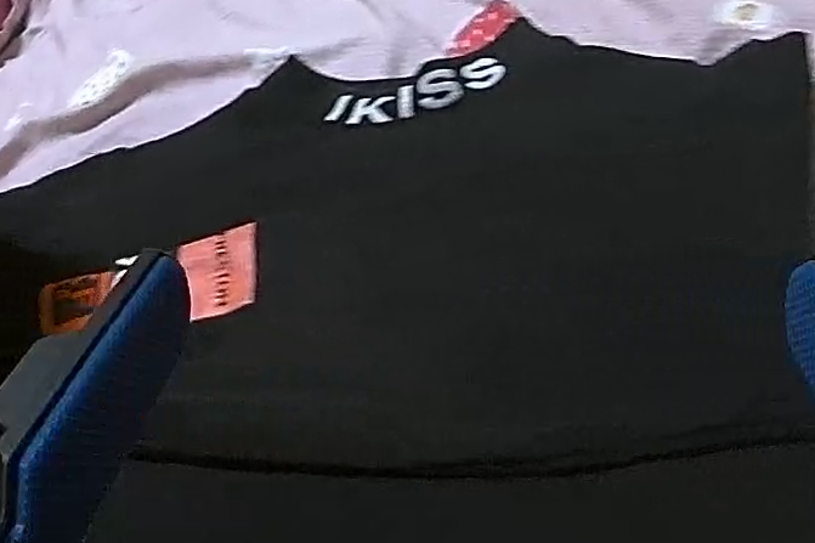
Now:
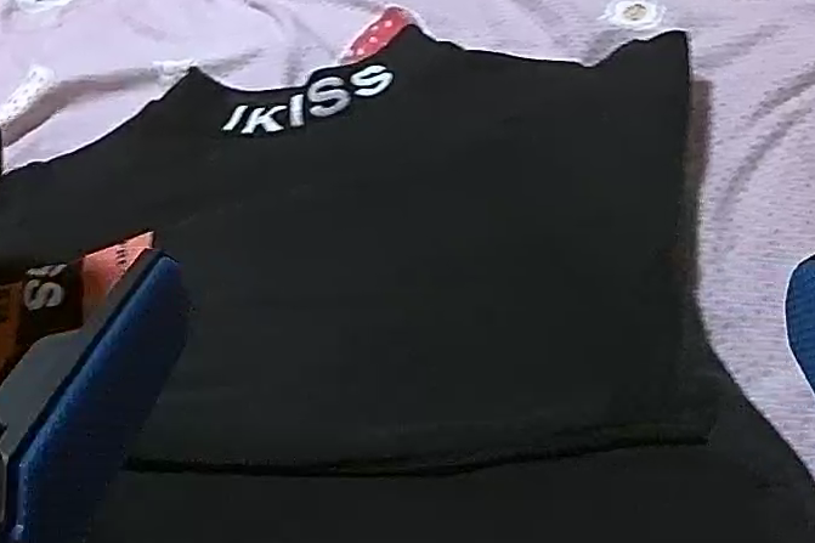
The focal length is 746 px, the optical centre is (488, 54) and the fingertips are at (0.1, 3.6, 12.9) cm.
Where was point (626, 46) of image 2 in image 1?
[745, 46]
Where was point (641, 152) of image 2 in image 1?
[762, 153]
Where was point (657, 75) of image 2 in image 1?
[779, 76]
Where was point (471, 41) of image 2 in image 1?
[584, 37]
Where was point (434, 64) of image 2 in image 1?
[547, 59]
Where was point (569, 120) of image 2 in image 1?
[684, 120]
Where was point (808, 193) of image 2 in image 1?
out of view
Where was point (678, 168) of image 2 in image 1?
[803, 169]
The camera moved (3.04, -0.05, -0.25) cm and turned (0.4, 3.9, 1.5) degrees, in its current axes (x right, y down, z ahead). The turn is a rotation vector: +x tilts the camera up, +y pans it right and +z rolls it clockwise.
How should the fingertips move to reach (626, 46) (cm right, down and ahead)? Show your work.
Match in image 1: (745, 46)
Lens distortion: too large to triangulate
Depth by eye ≈ 32.1 cm
Right of the camera = (x - centre x) * depth / focal length = (626 - 488) * 32.1 / 746 = 5.9 cm
Down from the camera = (y - centre y) * depth / focal length = (46 - 54) * 32.1 / 746 = -0.3 cm
From the fingertips = (right, down, depth) - fingertips = (5.9, -0.3, 32.1) - (0.1, 3.6, 12.9) = (5.8, -3.9, 19.2) cm
Between the fingers? no
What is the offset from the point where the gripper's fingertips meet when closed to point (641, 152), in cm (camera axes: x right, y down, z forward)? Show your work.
Match in image 1: (762, 153)
Lens distortion: too large to triangulate
Depth by eye ≈ 27.2 cm
Right of the camera = (x - centre x) * depth / focal length = (641 - 488) * 27.2 / 746 = 5.6 cm
Down from the camera = (y - centre y) * depth / focal length = (152 - 54) * 27.2 / 746 = 3.6 cm
From the fingertips = (right, down, depth) - fingertips = (5.6, 3.6, 27.2) - (0.1, 3.6, 12.9) = (5.5, 0.0, 14.3) cm
Between the fingers? no
